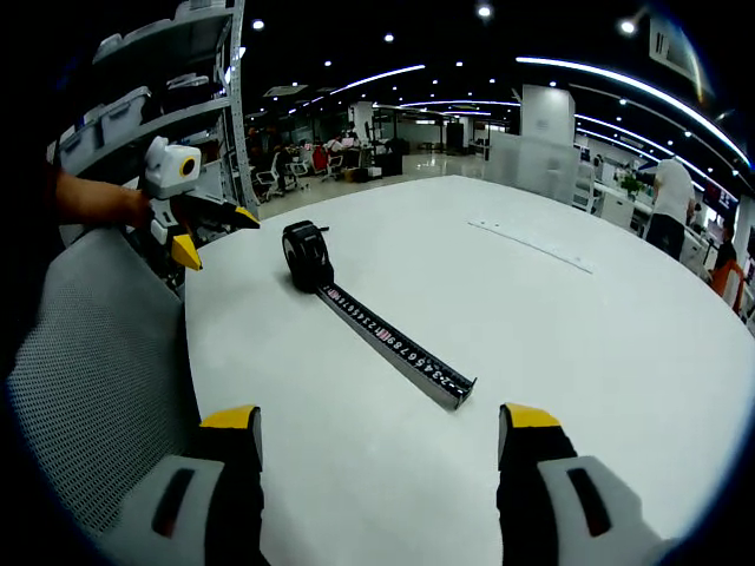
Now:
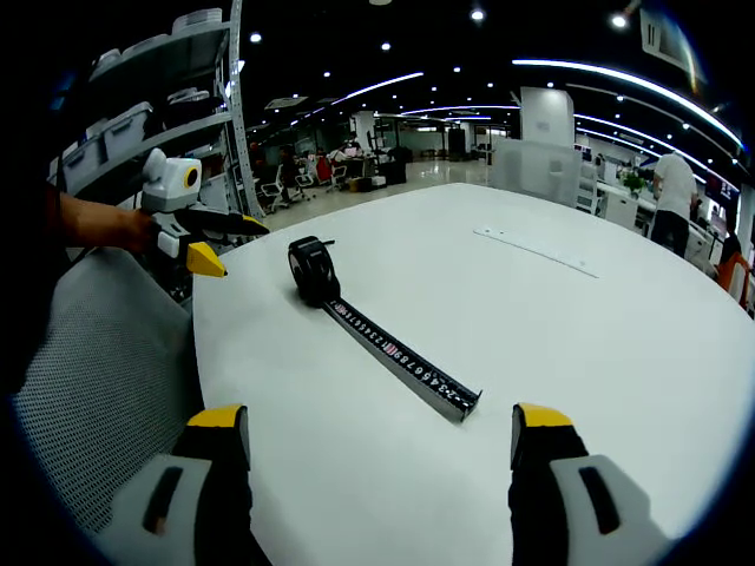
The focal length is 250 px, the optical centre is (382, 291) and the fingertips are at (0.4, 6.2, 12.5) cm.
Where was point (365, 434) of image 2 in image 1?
[357, 420]
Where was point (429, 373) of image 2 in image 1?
[423, 359]
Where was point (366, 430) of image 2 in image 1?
[358, 416]
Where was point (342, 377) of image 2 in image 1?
[334, 362]
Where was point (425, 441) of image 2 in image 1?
[418, 428]
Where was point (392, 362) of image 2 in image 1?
[385, 348]
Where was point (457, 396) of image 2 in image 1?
[451, 382]
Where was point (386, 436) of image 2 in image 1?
[378, 422]
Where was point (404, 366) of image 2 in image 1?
[397, 351]
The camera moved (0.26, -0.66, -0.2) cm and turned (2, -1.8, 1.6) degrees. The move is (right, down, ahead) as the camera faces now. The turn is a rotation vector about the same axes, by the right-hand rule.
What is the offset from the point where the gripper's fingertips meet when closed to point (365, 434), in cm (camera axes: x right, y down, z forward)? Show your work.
Match in image 1: (357, 420)
Lens distortion: too large to triangulate
Depth ≈ 18.3 cm
Right of the camera ≈ -1.5 cm
Down from the camera ≈ 11.8 cm
Offset = (right, down, depth) − fingertips = (-1.5, 11.8, 18.3) − (0.4, 6.2, 12.5) = (-1.9, 5.6, 5.8) cm
Between the fingers? no
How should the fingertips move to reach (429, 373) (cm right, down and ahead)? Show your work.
Match in image 1: (423, 359)
Lens distortion: small
Corrected for the turn = (423, 359) rotated by (-2, 1.8, -1.6) degrees = (434, 368)
Shift in x = 434 − 429 = 5 px, too small to triangulate
Depth ≈ 21.6 cm
Right of the camera ≈ 4.3 cm
Down from the camera ≈ 7.4 cm
Offset = (right, down, depth) − fingertips = (4.3, 7.4, 21.6) − (0.4, 6.2, 12.5) = (3.9, 1.2, 9.1) cm
Between the fingers? no
